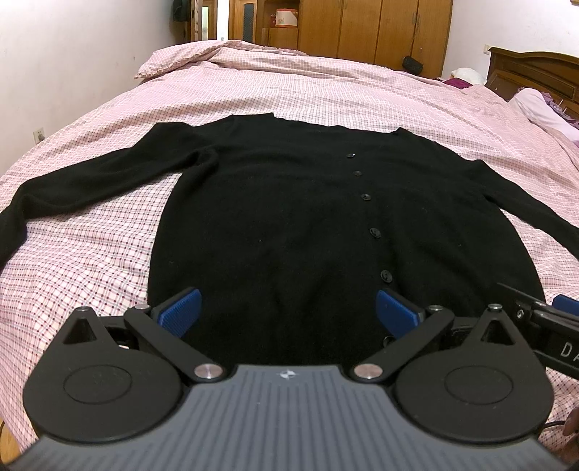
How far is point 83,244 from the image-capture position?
0.214 metres

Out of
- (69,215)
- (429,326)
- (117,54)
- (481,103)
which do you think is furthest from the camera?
(117,54)

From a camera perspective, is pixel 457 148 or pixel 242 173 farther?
pixel 457 148

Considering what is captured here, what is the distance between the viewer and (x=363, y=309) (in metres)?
0.185

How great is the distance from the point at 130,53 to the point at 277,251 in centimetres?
268.3

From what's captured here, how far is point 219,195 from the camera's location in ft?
0.902

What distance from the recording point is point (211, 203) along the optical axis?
26.4 cm

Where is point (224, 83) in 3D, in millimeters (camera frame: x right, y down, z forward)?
(-202, -435, 713)

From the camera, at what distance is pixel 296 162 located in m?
0.355

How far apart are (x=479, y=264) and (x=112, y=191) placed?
407mm

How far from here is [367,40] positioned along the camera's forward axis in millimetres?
2326

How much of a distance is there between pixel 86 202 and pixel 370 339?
0.324 metres

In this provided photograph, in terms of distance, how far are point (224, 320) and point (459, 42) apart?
3.279m

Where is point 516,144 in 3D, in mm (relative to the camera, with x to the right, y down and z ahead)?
(720, -269, 610)

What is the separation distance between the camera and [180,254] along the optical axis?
211 mm

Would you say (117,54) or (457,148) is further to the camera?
(117,54)

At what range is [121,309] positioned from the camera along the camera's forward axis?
0.568 feet

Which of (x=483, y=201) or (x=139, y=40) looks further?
(x=139, y=40)

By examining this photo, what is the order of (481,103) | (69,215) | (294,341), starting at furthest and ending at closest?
(481,103) > (69,215) > (294,341)

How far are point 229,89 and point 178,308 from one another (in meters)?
0.671

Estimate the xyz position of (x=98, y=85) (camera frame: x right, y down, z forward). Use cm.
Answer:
(-152.0, -112.7, 151.0)

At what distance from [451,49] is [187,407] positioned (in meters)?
3.444

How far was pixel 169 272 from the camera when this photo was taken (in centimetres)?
19.7
